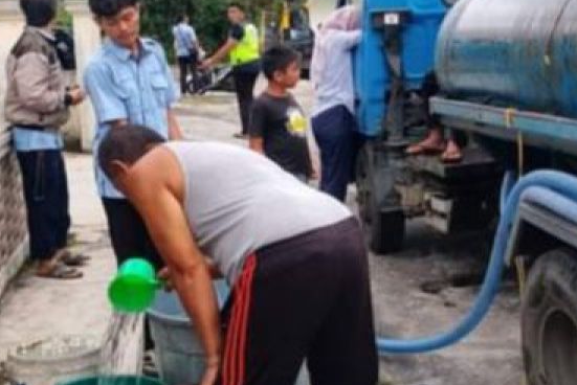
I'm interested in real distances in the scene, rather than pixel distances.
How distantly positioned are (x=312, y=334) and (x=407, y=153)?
4.22m

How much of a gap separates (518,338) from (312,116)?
9.03 ft

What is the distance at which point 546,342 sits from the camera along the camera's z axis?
4.27 meters

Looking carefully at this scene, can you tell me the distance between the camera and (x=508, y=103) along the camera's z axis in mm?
5135

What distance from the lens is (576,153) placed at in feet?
14.0

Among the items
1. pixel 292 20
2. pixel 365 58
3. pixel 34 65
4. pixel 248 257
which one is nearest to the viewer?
pixel 248 257

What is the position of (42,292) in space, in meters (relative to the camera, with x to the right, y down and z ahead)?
(-1.49, 0.60, 6.49)

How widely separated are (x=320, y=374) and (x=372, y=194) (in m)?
4.52

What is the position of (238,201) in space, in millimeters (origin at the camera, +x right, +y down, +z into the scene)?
(-150, 25, 3139)

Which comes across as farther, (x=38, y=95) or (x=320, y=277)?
(x=38, y=95)

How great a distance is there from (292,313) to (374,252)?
4974mm

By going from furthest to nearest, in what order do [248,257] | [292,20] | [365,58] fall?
[292,20] → [365,58] → [248,257]

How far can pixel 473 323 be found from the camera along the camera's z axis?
4634 millimetres

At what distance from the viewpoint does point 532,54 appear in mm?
4648

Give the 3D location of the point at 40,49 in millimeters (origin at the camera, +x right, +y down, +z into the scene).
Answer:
(-1485, -865, 6282)

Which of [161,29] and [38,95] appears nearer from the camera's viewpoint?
[38,95]

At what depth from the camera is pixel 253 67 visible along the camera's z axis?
12558 millimetres

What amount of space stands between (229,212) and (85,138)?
9.08 meters

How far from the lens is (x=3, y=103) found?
23.7 feet

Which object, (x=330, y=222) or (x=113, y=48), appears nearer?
(x=330, y=222)

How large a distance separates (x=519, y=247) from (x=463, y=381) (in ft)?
3.59

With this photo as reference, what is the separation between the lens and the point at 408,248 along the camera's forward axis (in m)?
8.19

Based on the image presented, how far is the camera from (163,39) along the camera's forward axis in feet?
103
